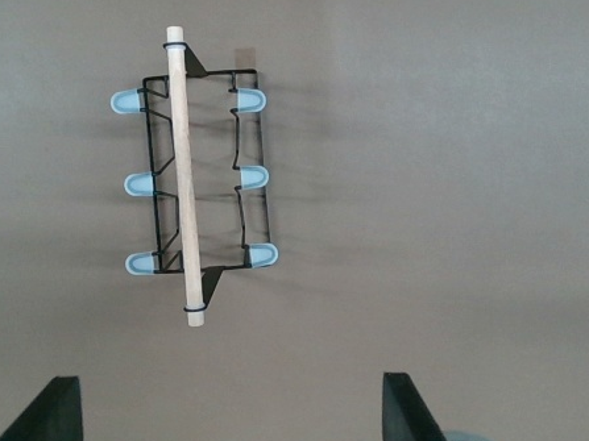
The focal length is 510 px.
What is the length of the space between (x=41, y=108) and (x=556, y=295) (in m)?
0.652

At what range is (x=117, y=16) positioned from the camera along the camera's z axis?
565 millimetres

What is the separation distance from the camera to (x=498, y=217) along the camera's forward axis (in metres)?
0.617

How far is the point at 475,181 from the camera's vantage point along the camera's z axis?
2.001 feet

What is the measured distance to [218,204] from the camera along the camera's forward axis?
0.600m

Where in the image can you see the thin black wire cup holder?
(193, 186)

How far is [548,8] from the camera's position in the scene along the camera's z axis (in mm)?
586

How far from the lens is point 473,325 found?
2.080ft

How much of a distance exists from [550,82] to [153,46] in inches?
18.19

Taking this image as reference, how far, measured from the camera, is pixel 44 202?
59.0cm

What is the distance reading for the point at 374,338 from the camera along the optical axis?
63.1 centimetres

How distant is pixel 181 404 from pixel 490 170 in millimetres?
467

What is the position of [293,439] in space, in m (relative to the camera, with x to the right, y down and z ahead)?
(-0.003, 0.269, 0.643)

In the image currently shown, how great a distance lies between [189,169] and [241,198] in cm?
18.3

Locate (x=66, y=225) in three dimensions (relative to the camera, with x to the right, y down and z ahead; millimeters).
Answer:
(-272, 6, 595)

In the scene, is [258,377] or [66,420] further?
[258,377]

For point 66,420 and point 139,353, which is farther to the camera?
point 139,353
